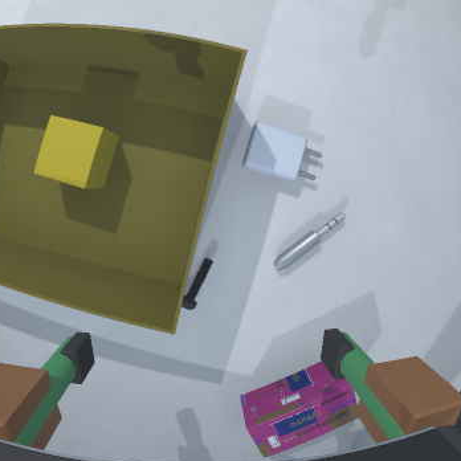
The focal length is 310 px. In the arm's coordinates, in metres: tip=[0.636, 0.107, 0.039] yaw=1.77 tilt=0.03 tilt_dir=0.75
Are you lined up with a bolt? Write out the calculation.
Bolt: at (196, 285)
Going straight down, the gripper lands at: (204, 275)
Offset right in the picture ≈ -0.006 m
Offset up in the picture ≈ -0.007 m
Picture right, in the arm's axes = (cos(yaw), sin(yaw)) = (cos(1.77), sin(1.77)) = (-0.198, 0.980)
Picture up, in the arm's axes = (-sin(yaw), cos(yaw)) = (-0.980, -0.198)
Move = offset right * picture right + offset up * picture up = -0.006 * (-0.198, 0.980) + (-0.007) * (-0.980, -0.198) = (0.008, -0.004) m
Target = tip + move = (0.636, 0.107) + (0.008, -0.004) = (0.644, 0.103) m
Length of the move = sqrt(0.008^2 + (-0.004)^2) = 0.009 m
Lined up (within 0.02 m)? 0.009 < 0.02, so yes
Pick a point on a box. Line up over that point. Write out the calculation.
Box: at (297, 409)
Going straight down, the gripper lands at: (204, 275)
Offset right in the picture ≈ 0.075 m
Offset up in the picture ≈ -0.108 m
Picture right, in the arm's axes = (cos(yaw), sin(yaw)) = (cos(1.77), sin(1.77)) = (-0.198, 0.980)
Picture up, in the arm's axes = (-sin(yaw), cos(yaw)) = (-0.980, -0.198)
Move = offset right * picture right + offset up * picture up = 0.075 * (-0.198, 0.980) + (-0.108) * (-0.980, -0.198) = (0.091, 0.095) m
Target = tip + move = (0.636, 0.107) + (0.091, 0.095) = (0.727, 0.202) m
Length of the move = sqrt(0.091^2 + 0.095^2) = 0.132 m
Lined up before the move (within 0.02 m)? 0.132 >= 0.02, so no
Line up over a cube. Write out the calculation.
Cube: at (76, 153)
Going straight down, the gripper lands at: (204, 275)
Offset right in the picture ≈ -0.085 m
Offset up in the picture ≈ 0.095 m
Picture right, in the arm's axes = (cos(yaw), sin(yaw)) = (cos(1.77), sin(1.77)) = (-0.198, 0.980)
Picture up, in the arm's axes = (-sin(yaw), cos(yaw)) = (-0.980, -0.198)
Move = offset right * picture right + offset up * picture up = -0.085 * (-0.198, 0.980) + 0.095 * (-0.980, -0.198) = (-0.076, -0.102) m
Target = tip + move = (0.636, 0.107) + (-0.076, -0.102) = (0.560, 0.005) m
Length of the move = sqrt((-0.076)^2 + (-0.102)^2) = 0.127 m
Lined up before the move (within 0.02 m)? 0.127 >= 0.02, so no
